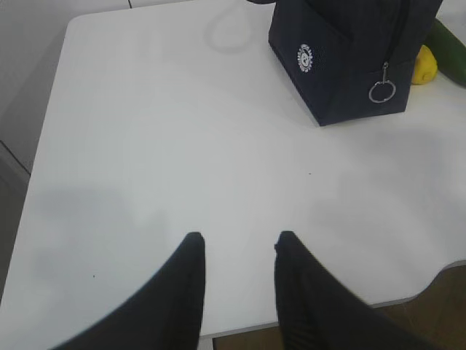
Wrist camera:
**Question:** Estimate the distance between the fingertips and the lemon near (426, 68).
**Answer:** 41.2cm

**Question:** Seen from my wrist camera, is the bag near (346, 52) above or below my line, and how far?
**Answer:** Up by 5.0cm

**Question:** The bag near (346, 52): how far in front of the fingers, along the direction the hand points?
**Answer:** 26.8cm

